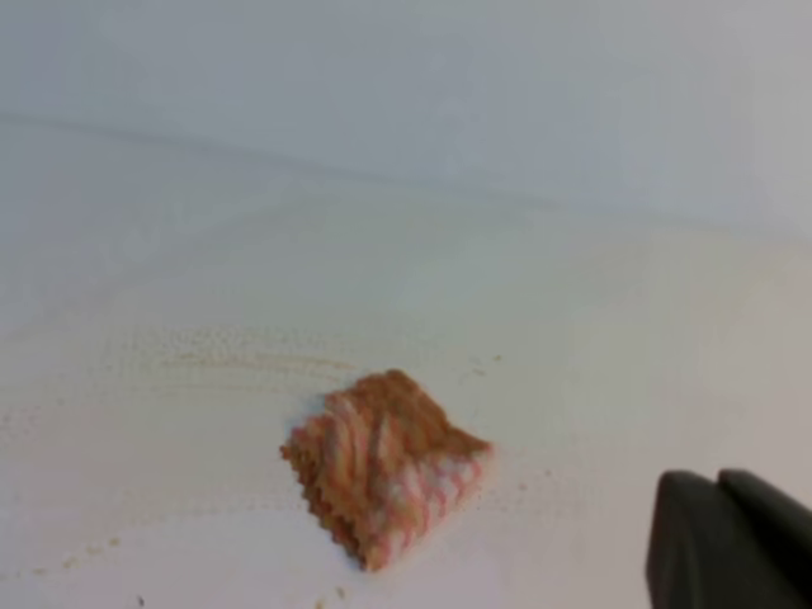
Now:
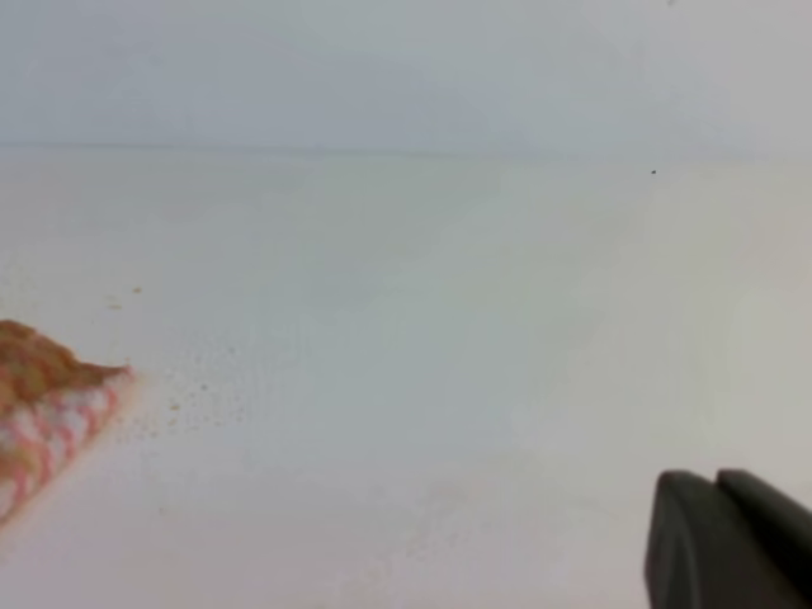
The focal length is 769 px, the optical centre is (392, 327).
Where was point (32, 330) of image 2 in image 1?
[416, 385]
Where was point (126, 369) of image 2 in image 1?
[489, 446]
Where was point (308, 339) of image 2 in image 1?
[644, 442]
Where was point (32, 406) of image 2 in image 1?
[416, 464]
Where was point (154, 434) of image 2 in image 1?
[505, 510]
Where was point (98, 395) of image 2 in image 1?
[467, 467]
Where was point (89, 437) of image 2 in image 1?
[457, 501]
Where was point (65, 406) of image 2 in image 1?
[442, 471]
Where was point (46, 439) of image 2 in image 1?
[426, 499]
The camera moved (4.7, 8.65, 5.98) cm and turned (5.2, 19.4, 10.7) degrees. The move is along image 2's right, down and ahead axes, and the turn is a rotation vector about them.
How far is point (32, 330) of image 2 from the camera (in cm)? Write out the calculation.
Same point in image 1: (416, 385)
Lens distortion: small
With the camera's turn undone = (416, 385) rotated by (-5.2, -19.4, -10.7) degrees = (166, 480)
Disparity in y = 480 - 330 = 150 px
Pixels from centre = 480 - 327 = 153 px
Depth = (focal length * move down - pixels from centre * move ahead) / disparity = (769 * 8.65 - 153 * 5.98) / 150 = (6651.85 - 914.94) / 150 = 5736.91 / 150 = 38.2 cm
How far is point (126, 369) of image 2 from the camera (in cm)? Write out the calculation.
Same point in image 1: (489, 446)
Lens distortion: small
With the camera's turn undone = (489, 446) rotated by (-5.2, -19.4, -10.7) degrees = (254, 525)
Disparity in y = 525 - 369 = 156 px
Pixels from centre = 525 - 327 = 198 px
Depth = (focal length * move down - pixels from centre * move ahead) / disparity = (769 * 8.65 - 198 * 5.98) / 156 = (6651.85 - 1184.04) / 156 = 5467.81 / 156 = 35.1 cm
